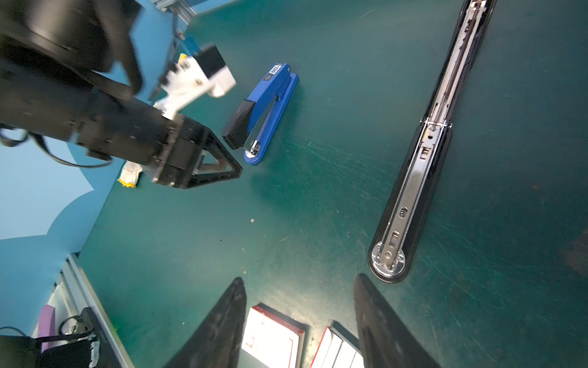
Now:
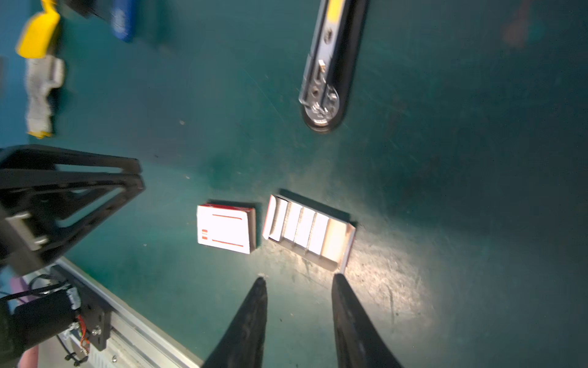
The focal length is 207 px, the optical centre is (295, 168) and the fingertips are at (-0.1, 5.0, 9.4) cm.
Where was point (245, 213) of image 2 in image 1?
[297, 336]
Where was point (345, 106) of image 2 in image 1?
[409, 266]
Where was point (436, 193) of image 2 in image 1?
out of view
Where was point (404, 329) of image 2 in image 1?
out of view
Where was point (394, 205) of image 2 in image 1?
out of view
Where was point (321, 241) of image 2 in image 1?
out of view
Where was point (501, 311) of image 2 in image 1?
out of view
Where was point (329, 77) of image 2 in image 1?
[400, 245]
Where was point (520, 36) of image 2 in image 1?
[582, 265]
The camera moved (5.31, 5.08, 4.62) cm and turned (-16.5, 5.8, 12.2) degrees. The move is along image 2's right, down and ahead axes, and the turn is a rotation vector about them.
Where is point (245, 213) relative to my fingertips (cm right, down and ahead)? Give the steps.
In image 1: (297, 336)
Lens distortion: small
Without the rotation = (297, 336) rotated by (16.5, -5.8, -12.2) degrees = (301, 253)
Parallax in x = 301 - 245 = 56 px
Pixels from centre = 301 - 295 = 6 px
Depth = (focal length * move right - pixels from centre * move ahead) / parallax = (207 * 5.31 - 6 * 4.62) / 56 = (1099.17 - 27.72) / 56 = 1071.45 / 56 = 19.1 cm
Right of the camera ~ -4.6 cm
Down from the camera ~ 3.9 cm
Offset = (right, down, depth) - fingertips = (-4.6, 3.9, 19.1) - (-0.1, 5.0, 9.4) = (-4.5, -1.1, 9.7) cm
If I closed now, would that point be between the fingertips? no
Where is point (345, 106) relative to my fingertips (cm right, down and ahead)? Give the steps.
In image 1: (409, 266)
Lens distortion: small, but non-square pixels can throw off triangulation
Estimated depth ~ 16.9 cm
Right of the camera ~ 4.1 cm
Down from the camera ~ -4.7 cm
Offset = (right, down, depth) - fingertips = (4.1, -4.7, 16.9) - (-0.1, 5.0, 9.4) = (4.2, -9.7, 7.5) cm
If I closed now, would that point be between the fingertips? no
